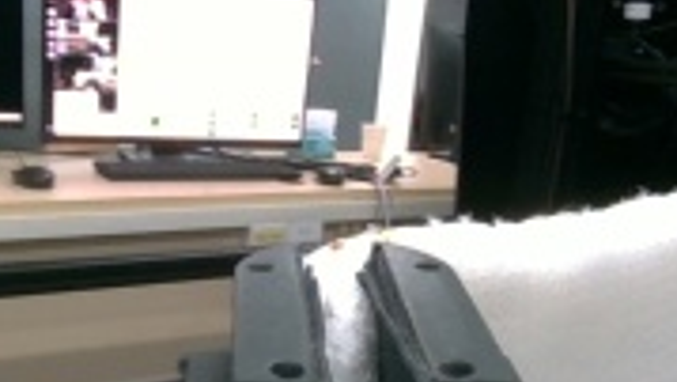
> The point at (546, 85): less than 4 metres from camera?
yep
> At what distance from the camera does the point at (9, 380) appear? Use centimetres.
138.5
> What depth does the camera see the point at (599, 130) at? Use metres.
1.603
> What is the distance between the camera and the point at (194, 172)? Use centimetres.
170.9
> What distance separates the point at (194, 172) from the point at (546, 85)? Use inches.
27.8
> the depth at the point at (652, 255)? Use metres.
0.159
